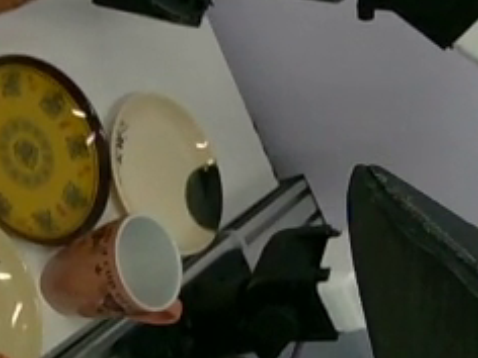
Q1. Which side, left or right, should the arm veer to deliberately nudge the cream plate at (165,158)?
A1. left

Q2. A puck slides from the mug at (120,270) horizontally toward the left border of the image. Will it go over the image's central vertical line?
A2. no

